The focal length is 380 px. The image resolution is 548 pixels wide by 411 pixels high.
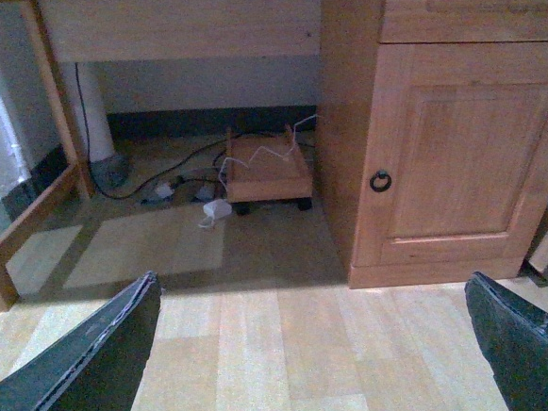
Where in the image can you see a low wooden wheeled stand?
(268,167)

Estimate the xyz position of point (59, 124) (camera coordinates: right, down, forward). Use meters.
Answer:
(-0.644, -0.243, 1.129)

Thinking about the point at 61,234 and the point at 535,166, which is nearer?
the point at 535,166

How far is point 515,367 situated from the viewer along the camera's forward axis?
0.266 feet

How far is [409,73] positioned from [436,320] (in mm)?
498

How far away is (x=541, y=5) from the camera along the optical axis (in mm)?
585

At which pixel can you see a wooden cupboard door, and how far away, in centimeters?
(462, 151), 71.1 centimeters

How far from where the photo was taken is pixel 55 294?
0.870 meters

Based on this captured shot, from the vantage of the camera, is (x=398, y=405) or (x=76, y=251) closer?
(x=398, y=405)

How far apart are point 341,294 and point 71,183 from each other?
89.5cm

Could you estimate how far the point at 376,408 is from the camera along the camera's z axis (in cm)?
62.2

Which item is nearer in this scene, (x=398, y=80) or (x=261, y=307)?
(x=398, y=80)

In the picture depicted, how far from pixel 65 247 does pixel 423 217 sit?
0.925m

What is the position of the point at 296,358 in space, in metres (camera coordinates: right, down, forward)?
(0.043, 0.289, 0.708)

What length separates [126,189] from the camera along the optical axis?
4.320 feet

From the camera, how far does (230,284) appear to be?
0.887 metres

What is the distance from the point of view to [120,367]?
0.080 m

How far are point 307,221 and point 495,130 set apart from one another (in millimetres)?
545

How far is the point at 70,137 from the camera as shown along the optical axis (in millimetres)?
1152
